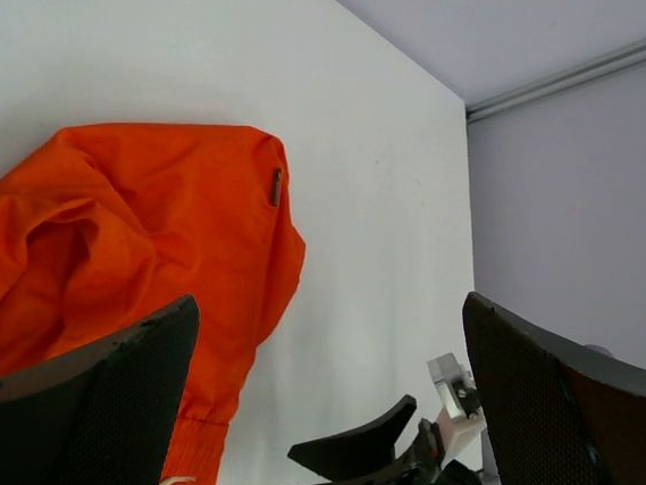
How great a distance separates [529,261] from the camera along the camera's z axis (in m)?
0.82

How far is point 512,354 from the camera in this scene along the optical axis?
10.7 cm

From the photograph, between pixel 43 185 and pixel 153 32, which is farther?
pixel 153 32

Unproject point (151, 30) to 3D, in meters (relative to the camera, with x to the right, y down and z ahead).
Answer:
(-0.166, -0.205, 0.437)

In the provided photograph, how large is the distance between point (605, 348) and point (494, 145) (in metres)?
0.43

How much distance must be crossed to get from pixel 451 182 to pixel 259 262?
1.572ft

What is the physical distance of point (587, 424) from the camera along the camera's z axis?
0.245 feet

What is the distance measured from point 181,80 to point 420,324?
1.527 feet

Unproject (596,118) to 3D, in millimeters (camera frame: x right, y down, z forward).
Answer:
(483, -219, 777)

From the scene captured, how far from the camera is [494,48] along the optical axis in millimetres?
750

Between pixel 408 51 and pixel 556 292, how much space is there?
0.49 m

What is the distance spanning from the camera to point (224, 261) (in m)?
0.42

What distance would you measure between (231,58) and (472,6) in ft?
1.27

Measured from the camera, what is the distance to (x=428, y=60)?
792mm

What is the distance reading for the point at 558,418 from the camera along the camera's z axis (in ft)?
0.28

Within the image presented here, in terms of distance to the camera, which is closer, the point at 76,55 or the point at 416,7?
the point at 76,55

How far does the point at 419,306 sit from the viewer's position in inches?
26.97

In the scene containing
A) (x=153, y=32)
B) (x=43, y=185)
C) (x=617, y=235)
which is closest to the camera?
(x=43, y=185)

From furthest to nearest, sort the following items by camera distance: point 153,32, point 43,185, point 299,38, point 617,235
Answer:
1. point 617,235
2. point 299,38
3. point 153,32
4. point 43,185

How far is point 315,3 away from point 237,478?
0.59 metres

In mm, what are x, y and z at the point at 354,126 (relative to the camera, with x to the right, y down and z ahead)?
(45, -164, 637)

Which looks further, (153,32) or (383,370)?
(383,370)

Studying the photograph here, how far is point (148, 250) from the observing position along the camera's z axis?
1.171 ft
